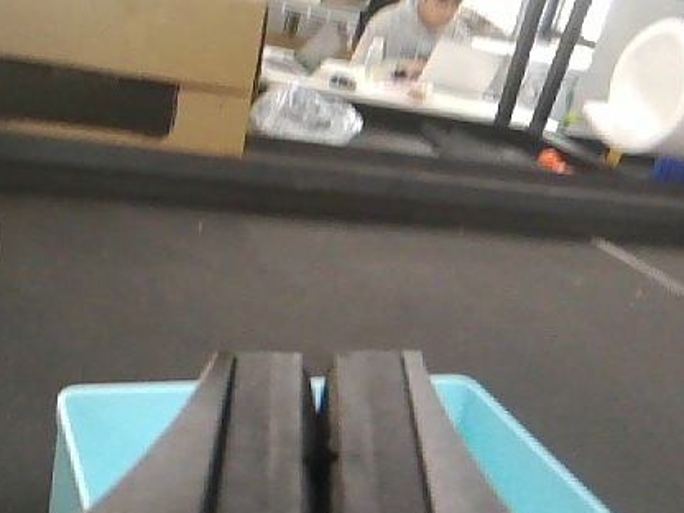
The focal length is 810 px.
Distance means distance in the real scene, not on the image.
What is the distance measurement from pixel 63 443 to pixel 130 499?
0.374 metres

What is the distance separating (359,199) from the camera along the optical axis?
1.174 m

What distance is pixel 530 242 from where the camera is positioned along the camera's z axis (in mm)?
1301

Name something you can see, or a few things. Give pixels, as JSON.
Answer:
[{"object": "person", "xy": [420, 18]}]

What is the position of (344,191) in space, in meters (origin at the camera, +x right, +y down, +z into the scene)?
(0.004, -0.093, 1.157)

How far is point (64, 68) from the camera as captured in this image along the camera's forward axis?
3.115 feet

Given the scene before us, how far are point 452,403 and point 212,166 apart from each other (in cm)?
54.7

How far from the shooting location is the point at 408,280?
1026mm

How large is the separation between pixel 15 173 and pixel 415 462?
0.944 meters

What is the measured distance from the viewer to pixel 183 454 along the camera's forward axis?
9.2 cm

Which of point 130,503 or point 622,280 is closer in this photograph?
point 130,503

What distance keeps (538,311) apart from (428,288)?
0.142 meters

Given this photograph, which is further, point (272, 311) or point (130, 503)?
point (272, 311)

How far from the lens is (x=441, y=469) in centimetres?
9.2

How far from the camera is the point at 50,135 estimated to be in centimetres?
94.8

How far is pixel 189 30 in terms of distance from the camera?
999mm

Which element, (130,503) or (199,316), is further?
(199,316)

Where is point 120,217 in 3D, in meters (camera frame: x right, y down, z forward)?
(-0.263, -0.046, 0.954)
